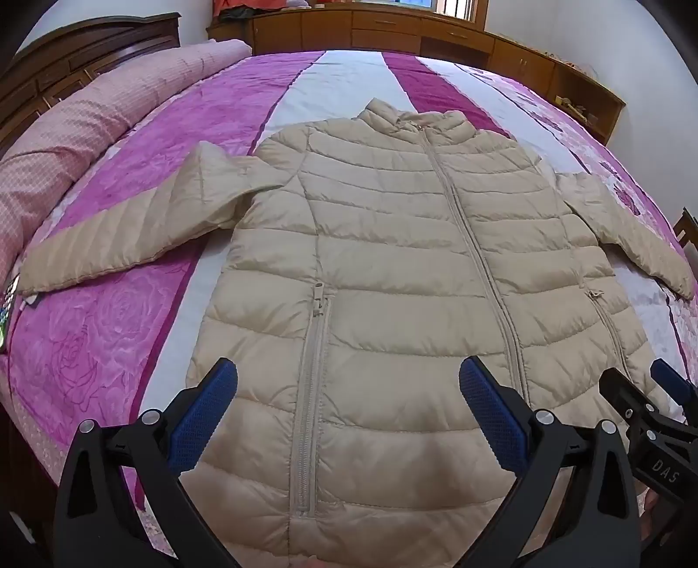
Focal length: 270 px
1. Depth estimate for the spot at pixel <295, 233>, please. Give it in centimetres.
22.1 cm
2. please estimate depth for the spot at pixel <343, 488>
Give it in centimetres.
11.4 cm
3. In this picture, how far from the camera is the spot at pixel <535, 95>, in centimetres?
85.0 cm
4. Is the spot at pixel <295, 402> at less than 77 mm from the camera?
nope
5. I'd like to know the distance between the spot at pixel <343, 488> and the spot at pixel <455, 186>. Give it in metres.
0.302 m
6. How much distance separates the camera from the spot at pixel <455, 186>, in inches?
10.9 in
